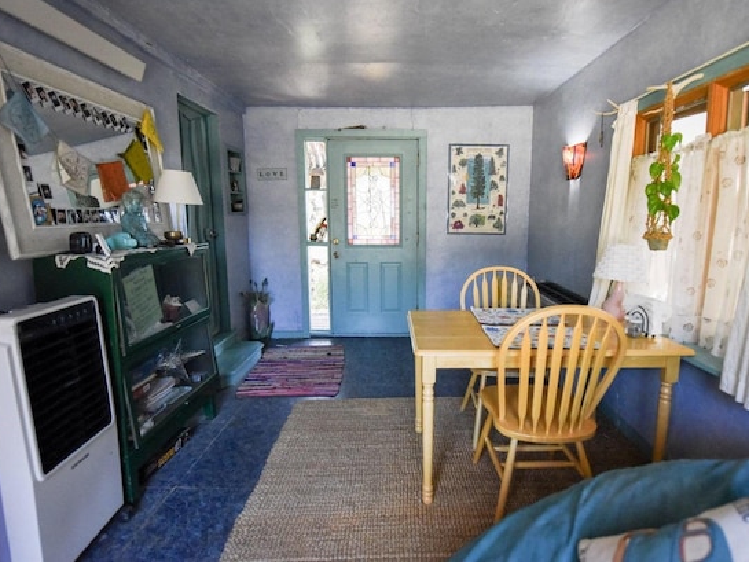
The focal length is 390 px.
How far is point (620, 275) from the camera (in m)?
1.707
